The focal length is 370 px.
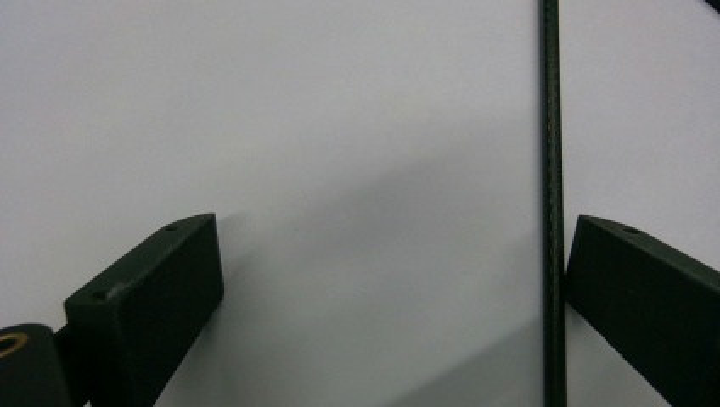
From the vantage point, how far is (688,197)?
117 mm

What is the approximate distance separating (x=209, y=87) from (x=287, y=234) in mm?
61

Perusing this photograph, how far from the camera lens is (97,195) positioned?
0.123 m

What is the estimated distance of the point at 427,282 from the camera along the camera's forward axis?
114 millimetres

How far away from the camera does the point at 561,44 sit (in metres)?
0.133

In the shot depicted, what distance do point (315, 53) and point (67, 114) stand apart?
92mm

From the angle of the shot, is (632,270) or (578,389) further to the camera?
(578,389)

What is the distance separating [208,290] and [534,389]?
3.78 inches

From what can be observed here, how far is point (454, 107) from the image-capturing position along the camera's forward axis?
0.417ft

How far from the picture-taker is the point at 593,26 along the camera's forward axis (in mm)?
134

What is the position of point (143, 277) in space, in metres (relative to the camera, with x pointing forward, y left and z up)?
(0.063, 0.037, -0.013)

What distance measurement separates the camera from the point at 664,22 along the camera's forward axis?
0.134 metres

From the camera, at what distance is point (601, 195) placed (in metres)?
0.118

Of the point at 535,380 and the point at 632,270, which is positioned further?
the point at 535,380

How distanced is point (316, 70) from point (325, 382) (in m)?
0.103

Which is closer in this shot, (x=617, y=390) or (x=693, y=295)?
(x=693, y=295)

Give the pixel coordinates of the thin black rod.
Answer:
(552, 211)

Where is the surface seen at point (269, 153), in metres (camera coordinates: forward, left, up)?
(0.125, 0.030, 0.017)
